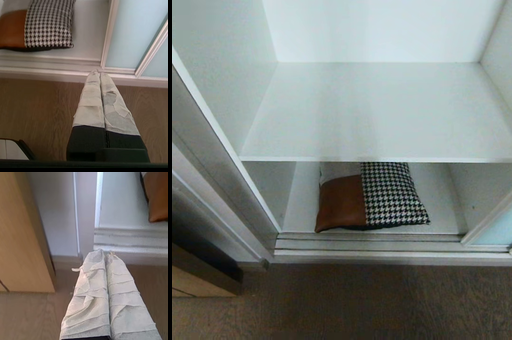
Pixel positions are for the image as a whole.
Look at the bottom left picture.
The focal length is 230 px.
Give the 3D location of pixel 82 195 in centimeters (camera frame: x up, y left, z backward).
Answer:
(14.3, 0.5, -56.3)

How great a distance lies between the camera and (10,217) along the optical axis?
1.409 ft

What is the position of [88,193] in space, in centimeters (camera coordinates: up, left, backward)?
(14.7, -1.0, -55.9)

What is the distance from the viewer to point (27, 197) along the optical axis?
1.352 ft

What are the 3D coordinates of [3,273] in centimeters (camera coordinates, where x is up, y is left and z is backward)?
(-5.1, 23.0, -65.7)

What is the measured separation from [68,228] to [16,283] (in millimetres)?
237

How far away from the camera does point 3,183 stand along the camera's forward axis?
1.181 ft

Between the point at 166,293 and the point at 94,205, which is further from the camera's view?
the point at 166,293

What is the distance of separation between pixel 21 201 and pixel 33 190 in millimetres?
154

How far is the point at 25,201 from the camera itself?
40.2 centimetres

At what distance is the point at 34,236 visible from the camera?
1.592 ft

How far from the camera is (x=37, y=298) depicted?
793 mm

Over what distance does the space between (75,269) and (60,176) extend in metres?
0.383

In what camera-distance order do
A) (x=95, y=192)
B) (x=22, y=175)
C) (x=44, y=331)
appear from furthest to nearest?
(x=44, y=331)
(x=95, y=192)
(x=22, y=175)

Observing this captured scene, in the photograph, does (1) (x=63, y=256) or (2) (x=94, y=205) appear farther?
(1) (x=63, y=256)

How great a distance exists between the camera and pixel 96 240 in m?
0.828

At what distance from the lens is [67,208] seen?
0.590m

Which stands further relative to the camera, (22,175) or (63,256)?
(63,256)

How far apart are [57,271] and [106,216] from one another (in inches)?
10.56

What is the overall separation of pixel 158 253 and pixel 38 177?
1.605ft

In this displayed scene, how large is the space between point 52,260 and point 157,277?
0.379 m

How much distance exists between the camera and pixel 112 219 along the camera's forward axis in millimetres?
862

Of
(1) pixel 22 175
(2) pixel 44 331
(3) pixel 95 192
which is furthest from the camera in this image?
(2) pixel 44 331
